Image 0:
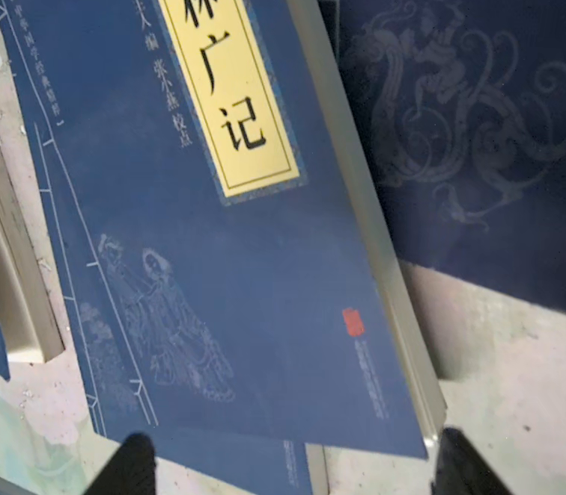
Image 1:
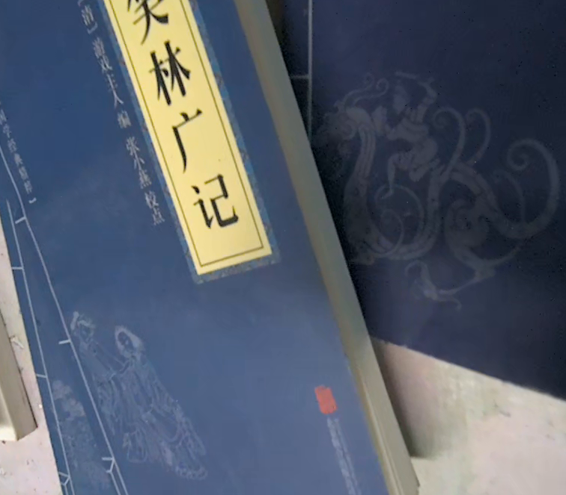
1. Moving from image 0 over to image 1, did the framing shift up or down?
up
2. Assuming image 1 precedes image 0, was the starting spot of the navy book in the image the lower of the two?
yes
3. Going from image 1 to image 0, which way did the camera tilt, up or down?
down
